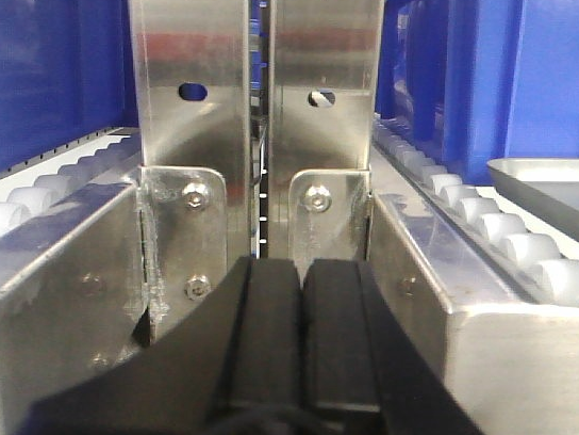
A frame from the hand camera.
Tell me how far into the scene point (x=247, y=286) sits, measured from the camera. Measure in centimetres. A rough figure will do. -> 10
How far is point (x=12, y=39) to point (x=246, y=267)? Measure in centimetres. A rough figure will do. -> 32
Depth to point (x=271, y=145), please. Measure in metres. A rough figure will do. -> 0.24
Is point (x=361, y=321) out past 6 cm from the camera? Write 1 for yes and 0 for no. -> 1
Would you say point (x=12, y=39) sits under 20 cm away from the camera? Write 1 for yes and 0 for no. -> 0
